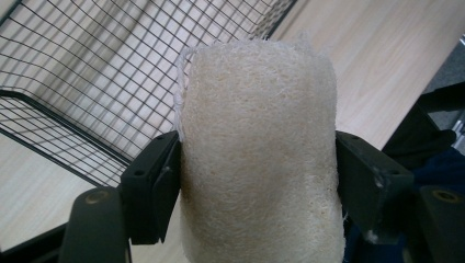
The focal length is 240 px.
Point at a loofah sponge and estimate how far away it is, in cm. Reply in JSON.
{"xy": [262, 215], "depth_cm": 7.8}
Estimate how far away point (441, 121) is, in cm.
105.1
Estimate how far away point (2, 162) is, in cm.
21.9
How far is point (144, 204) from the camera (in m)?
0.065
